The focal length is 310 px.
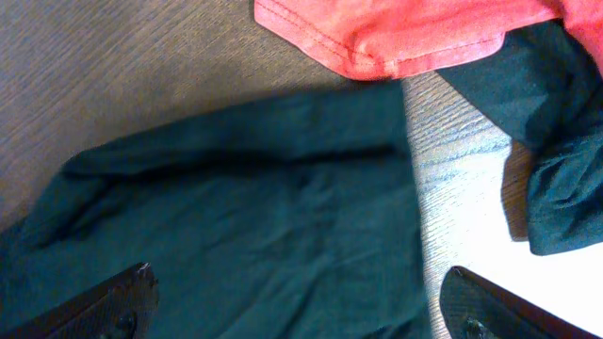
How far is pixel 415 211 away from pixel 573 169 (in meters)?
0.09

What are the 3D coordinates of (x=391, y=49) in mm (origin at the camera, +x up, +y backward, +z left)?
(70, -178, -54)

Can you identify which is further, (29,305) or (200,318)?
(29,305)

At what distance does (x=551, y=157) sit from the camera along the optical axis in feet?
0.55

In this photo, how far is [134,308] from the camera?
82 millimetres

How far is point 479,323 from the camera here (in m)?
0.08

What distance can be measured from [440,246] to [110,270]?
0.752ft

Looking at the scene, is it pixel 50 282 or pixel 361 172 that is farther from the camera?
pixel 50 282

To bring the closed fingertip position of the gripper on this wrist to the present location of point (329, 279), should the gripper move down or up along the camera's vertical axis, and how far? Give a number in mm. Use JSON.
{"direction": "down", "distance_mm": 39}

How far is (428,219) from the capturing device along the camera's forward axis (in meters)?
0.19

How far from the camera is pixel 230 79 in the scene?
19.6cm

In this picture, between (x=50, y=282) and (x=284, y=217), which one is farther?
(x=50, y=282)

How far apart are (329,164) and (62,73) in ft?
0.64

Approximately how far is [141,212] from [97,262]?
0.05 m

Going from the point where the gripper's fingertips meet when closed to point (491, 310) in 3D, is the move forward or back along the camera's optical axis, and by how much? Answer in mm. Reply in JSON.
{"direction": "back", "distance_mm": 23}

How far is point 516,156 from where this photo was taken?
178mm

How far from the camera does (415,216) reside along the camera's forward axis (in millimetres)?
191

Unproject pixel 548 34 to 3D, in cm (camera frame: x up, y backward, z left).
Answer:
(7.2, -16.4, -13.5)

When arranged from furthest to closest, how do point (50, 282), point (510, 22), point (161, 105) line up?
point (50, 282)
point (161, 105)
point (510, 22)

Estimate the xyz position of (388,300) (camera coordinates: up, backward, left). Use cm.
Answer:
(-8.7, -19.9, -5.9)

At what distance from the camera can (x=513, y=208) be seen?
18.2cm

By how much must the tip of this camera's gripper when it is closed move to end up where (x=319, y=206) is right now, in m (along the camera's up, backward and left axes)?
(0.010, -0.103, -0.014)

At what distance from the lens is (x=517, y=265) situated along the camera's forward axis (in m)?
0.19

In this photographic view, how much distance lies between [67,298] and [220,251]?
130 millimetres

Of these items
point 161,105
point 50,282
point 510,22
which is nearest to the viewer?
point 510,22

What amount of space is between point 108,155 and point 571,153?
11.11 inches

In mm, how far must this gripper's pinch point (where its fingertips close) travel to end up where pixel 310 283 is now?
118
